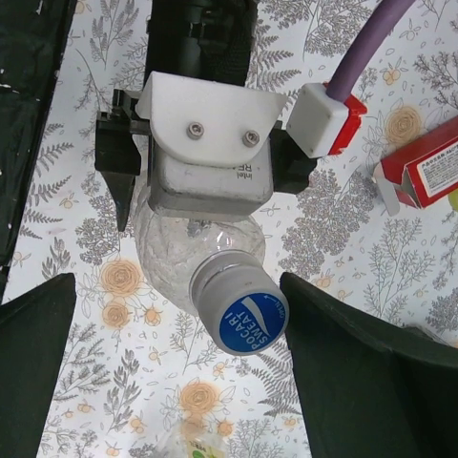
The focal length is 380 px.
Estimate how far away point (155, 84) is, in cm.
12.5
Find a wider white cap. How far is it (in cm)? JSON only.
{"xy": [241, 305], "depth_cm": 12.5}
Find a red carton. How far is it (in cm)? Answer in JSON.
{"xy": [443, 159], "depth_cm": 34.9}
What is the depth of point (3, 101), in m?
0.336
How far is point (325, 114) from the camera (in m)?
0.114
